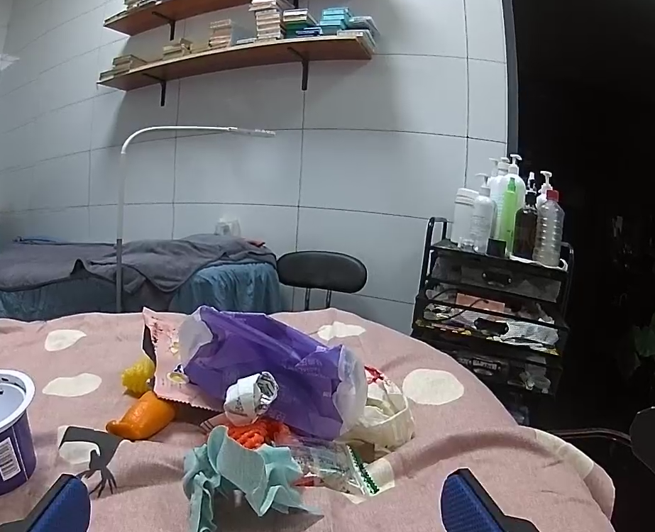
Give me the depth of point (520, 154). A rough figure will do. The depth of point (520, 154) is 135cm.
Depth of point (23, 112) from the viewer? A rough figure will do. Measured from the camera, point (23, 112) is 220cm away.
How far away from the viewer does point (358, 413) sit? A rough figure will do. Relative to the camera, point (358, 413) sits at a depth of 33cm.
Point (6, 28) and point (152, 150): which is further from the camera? In terms of distance to the camera, between point (6, 28) and point (152, 150) the larger belongs to point (6, 28).
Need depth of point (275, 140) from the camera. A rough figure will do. The distance from the camera to point (275, 140) is 164cm.
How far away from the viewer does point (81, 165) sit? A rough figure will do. Measured from the camera, point (81, 165) is 202cm away.
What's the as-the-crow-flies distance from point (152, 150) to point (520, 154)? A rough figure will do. The straight-line distance between point (152, 150) and point (520, 154) is 152cm.
